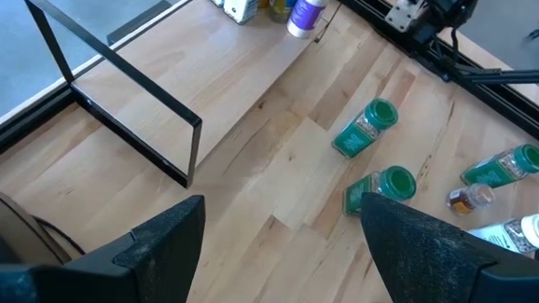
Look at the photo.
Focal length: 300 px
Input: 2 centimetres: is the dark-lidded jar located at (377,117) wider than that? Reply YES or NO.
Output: YES
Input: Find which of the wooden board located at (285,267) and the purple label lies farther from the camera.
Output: the purple label
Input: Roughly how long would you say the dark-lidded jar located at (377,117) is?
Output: approx. 10.7 centimetres
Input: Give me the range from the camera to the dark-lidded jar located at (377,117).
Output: approx. 41.1 centimetres
